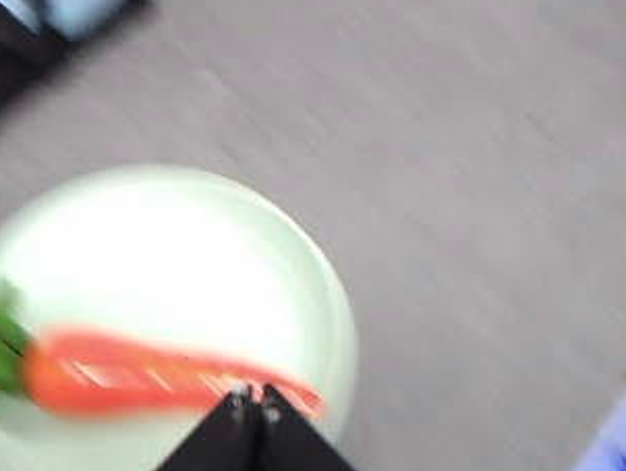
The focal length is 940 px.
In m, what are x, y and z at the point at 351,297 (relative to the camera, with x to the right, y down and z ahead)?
(0.021, 0.034, 0.509)

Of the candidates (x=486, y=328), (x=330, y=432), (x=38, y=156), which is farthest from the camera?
(x=38, y=156)

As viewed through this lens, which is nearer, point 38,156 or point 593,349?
point 593,349

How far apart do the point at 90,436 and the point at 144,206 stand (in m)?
0.13

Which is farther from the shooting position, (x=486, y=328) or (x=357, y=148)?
(x=357, y=148)

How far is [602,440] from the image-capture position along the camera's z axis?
1.523 feet

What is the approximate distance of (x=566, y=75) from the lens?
1.943ft

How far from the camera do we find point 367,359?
1.602ft

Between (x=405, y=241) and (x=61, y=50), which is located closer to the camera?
(x=405, y=241)

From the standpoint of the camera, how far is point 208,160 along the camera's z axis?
1.833 ft

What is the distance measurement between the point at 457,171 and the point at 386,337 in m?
0.12

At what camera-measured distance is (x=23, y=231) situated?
19.47 inches

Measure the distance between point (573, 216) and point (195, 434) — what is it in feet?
1.48

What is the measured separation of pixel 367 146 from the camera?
564mm

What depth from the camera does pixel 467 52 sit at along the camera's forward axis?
60.3 centimetres

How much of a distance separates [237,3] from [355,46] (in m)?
0.09

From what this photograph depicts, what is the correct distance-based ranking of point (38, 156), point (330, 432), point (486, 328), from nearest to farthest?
point (330, 432)
point (486, 328)
point (38, 156)

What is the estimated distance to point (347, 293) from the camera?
0.51m

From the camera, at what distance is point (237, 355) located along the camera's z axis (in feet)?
1.58

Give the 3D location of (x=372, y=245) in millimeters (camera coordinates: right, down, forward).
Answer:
(33, 6, 526)

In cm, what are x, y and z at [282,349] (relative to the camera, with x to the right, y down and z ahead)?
(-1.6, 5.9, 48.3)

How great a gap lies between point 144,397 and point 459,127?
9.90 inches

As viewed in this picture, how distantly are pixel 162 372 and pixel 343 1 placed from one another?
0.983 ft
